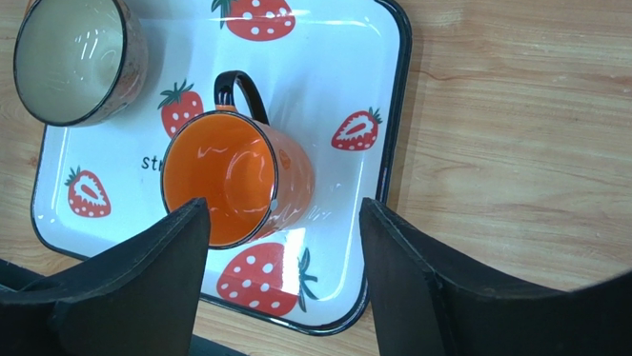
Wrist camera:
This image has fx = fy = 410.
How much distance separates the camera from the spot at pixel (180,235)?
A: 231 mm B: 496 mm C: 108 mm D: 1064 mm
C
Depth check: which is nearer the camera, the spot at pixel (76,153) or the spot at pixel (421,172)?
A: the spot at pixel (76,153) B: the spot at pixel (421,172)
B
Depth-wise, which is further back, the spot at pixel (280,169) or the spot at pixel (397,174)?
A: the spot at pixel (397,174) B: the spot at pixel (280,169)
A
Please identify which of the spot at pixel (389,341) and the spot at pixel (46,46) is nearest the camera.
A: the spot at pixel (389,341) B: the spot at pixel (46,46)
A
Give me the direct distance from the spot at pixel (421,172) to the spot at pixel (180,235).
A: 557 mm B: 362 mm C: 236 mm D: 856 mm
C
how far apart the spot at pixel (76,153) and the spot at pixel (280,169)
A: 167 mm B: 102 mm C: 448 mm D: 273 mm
D
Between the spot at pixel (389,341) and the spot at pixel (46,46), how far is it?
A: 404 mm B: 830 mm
A
